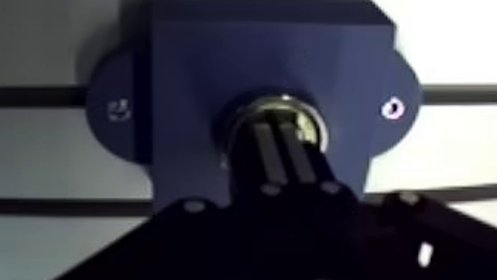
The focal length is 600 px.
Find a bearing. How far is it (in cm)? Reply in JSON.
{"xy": [315, 115], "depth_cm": 17.8}
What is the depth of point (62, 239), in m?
0.238
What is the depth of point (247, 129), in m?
0.174
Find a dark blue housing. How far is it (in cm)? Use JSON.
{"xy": [266, 58], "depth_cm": 17.6}
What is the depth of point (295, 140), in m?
0.164
